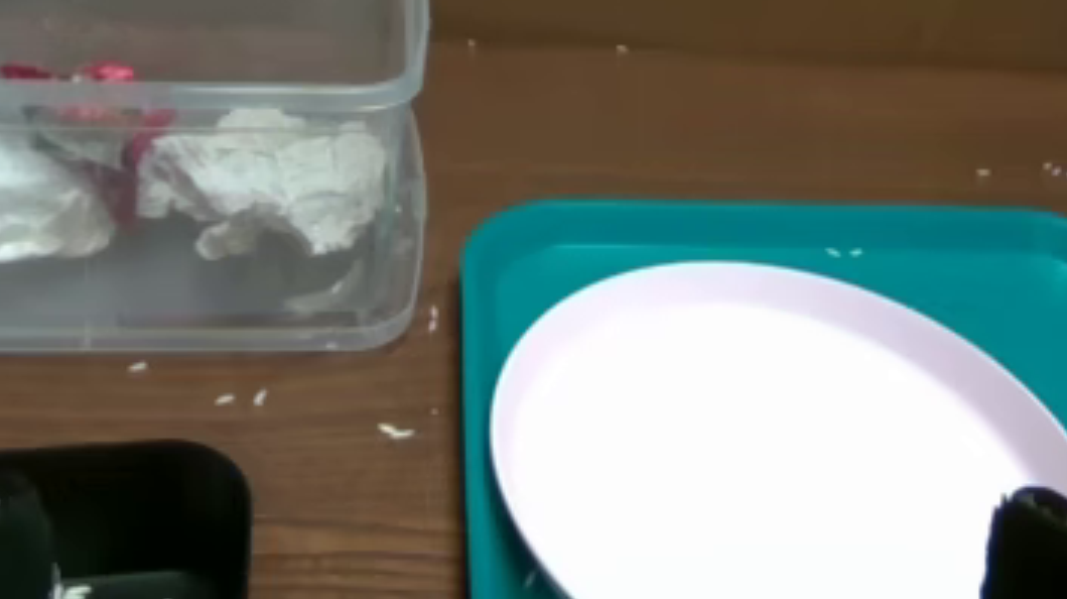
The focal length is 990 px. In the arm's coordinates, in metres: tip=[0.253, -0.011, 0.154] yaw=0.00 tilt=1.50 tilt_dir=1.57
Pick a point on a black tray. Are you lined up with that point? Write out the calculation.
Black tray: pixel (146, 503)
Spot straight below the gripper: below the image
Offset right in the image ≈ -0.087 m
Offset up in the image ≈ 0.115 m
Image right, in the arm's axes = (cos(yaw), sin(yaw)) = (cos(0.00), sin(0.00)) = (1.000, 0.000)
Image up, in the arm's axes = (-sin(yaw), cos(yaw)) = (0.000, 1.000)
Move = offset right × image right + offset up × image up = -0.087 × (1.000, 0.000) + 0.115 × (0.000, 1.000) = (-0.087, 0.115) m
New position = tip + move = (0.253, -0.011) + (-0.087, 0.115) = (0.166, 0.104) m
Length of the move = √((-0.087)² + 0.115²) = 0.144 m
Lined up (within 0.02 m)? 0.144 ≥ 0.02, so no
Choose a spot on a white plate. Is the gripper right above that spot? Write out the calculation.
White plate: pixel (766, 443)
Spot straight below the gripper: below the image
Offset right in the image ≈ 0.096 m
Offset up in the image ≈ 0.173 m
Image right, in the arm's axes = (cos(yaw), sin(yaw)) = (cos(0.00), sin(0.00)) = (1.000, 0.000)
Image up, in the arm's axes = (-sin(yaw), cos(yaw)) = (0.000, 1.000)
Move = offset right × image right + offset up × image up = 0.096 × (1.000, 0.000) + 0.173 × (0.000, 1.000) = (0.096, 0.173) m
New position = tip + move = (0.253, -0.011) + (0.096, 0.173) = (0.349, 0.162) m
Length of the move = √(0.096² + 0.173²) = 0.198 m
Lined up (within 0.02 m)? 0.198 ≥ 0.02, so no
